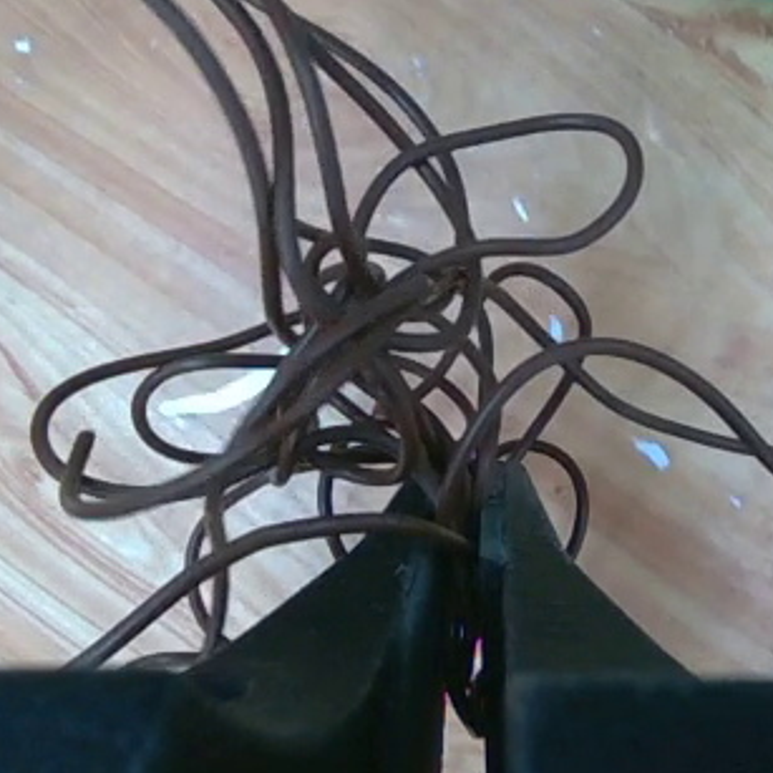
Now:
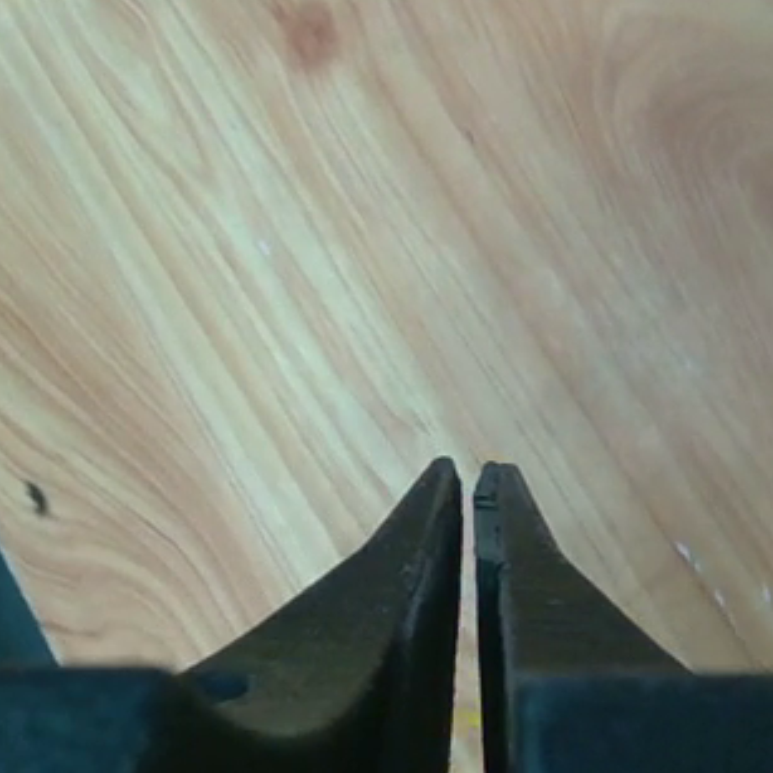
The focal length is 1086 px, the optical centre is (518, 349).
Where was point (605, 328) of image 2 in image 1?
out of view
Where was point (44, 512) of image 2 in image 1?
out of view
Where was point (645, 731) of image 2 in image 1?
on the gripper
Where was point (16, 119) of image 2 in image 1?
out of view
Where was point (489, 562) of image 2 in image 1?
on the gripper
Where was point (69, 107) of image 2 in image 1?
out of view
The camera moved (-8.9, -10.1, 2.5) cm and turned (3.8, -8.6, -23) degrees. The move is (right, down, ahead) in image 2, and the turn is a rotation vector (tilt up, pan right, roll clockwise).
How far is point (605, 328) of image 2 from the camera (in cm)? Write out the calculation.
Match in image 1: out of view, so can't triangulate
Depth by eye ≈ 19.8 cm
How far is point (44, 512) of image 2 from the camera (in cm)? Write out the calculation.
Match in image 1: out of view, so can't triangulate
Depth by eye ≈ 22.3 cm
